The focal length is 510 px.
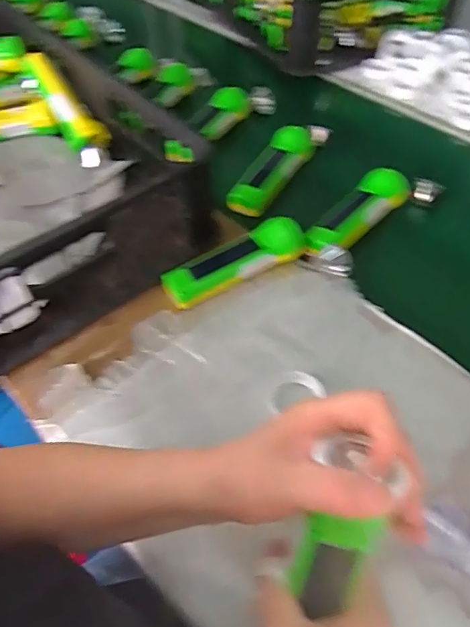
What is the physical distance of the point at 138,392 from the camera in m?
0.50

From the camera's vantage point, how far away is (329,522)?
287mm

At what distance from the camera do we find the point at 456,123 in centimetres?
76.9

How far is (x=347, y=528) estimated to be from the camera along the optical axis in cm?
28.4

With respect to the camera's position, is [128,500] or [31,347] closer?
[128,500]

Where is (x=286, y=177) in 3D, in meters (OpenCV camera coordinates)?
(0.070, -0.186, 0.686)

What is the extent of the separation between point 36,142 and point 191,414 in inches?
16.85

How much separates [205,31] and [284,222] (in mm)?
552

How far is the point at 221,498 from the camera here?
30.3 cm

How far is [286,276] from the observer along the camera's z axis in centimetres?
57.7

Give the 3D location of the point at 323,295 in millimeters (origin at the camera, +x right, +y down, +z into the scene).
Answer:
(100, -21, 563)

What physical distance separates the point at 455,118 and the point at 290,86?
10.92 inches

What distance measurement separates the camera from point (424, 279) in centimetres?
77.2

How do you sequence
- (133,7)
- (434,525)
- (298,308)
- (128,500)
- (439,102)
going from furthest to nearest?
(133,7) → (439,102) → (298,308) → (434,525) → (128,500)

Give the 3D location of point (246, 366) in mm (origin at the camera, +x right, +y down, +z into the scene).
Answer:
(12, 53, 507)

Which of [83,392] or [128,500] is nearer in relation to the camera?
[128,500]

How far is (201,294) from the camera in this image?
558 millimetres

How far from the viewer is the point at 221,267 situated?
1.815ft

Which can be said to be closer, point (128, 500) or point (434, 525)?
point (128, 500)

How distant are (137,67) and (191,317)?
457 millimetres

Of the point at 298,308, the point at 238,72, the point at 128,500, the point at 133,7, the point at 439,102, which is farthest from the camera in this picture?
the point at 238,72

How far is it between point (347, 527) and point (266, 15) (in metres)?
0.80

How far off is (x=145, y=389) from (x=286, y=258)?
22.1 centimetres
